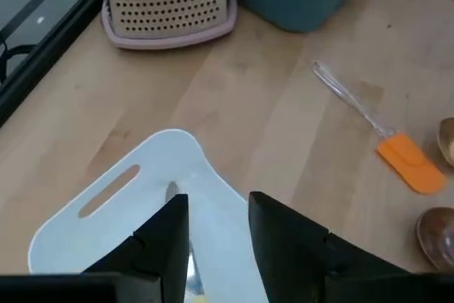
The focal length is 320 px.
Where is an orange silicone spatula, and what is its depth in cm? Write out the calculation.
Location: (397, 148)
Edge pixels: (314, 63), (437, 190)
Size in pixels = sqrt((437 - 314)^2 + (190 - 63)^2) = 177 px
True size: about 17.2 cm
Distance from the camera = focal length * true size / size in pixels = 320 * 17.2 / 177 = 31.1 cm
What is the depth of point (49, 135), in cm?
33.7
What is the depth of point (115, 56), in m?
0.383
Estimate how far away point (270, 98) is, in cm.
34.3
